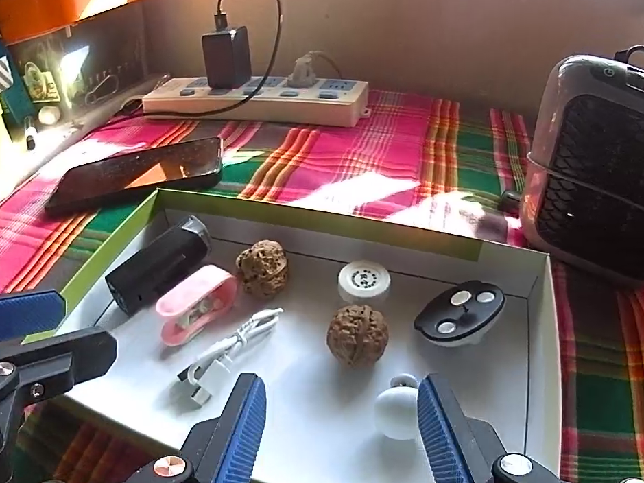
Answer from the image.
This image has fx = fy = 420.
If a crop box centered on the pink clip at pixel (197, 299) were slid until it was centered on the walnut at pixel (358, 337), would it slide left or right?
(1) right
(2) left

1

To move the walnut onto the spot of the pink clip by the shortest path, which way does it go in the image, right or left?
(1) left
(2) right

1

